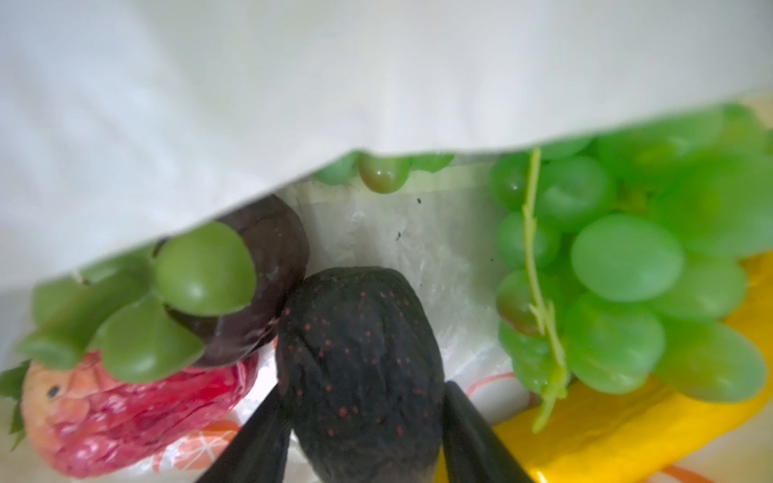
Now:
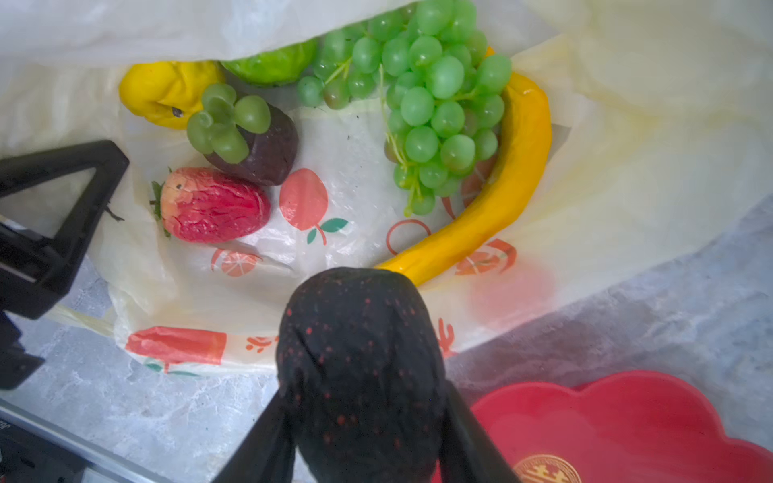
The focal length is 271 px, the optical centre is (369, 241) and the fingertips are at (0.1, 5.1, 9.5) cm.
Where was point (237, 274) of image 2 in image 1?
[203, 464]
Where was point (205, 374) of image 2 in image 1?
out of view
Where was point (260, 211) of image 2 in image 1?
[240, 381]
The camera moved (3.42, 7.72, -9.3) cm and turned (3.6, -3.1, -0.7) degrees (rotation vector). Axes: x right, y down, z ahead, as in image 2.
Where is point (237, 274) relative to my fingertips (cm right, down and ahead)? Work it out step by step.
Match in image 1: (203, 464)
Lens distortion: small
Corrected for the turn = (203, 464) rotated by (-3.6, 3.1, 0.7) degrees = (211, 484)
Disparity in y = 484 − 274 = 210 px
Pixels from centre = 484 − 241 = 243 px
Depth = (focal length × move down − pixels from centre × move ahead) ÷ disparity = (271 × 7.72 − 243 × (-9.3)) ÷ 210 = (2092.12 − (-2259.9)) ÷ 210 = 4352.02 ÷ 210 = 20.7 cm
Right of the camera ≈ -10.1 cm
Down from the camera ≈ 2.3 cm
From the fingertips = (right, down, depth) − fingertips = (-10.1, 2.3, 20.7) − (0.1, 5.1, 9.5) = (-10.2, -2.8, 11.2) cm
Between the fingers? no
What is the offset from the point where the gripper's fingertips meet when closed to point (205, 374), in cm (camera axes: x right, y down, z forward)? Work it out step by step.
Match in image 1: out of view, so can't triangulate
Estimated depth ≈ 17.0 cm
Right of the camera ≈ -10.3 cm
Down from the camera ≈ 7.8 cm
From the fingertips = (right, down, depth) − fingertips = (-10.3, 7.8, 17.0) − (0.1, 5.1, 9.5) = (-10.4, 2.7, 7.5) cm
Between the fingers? no
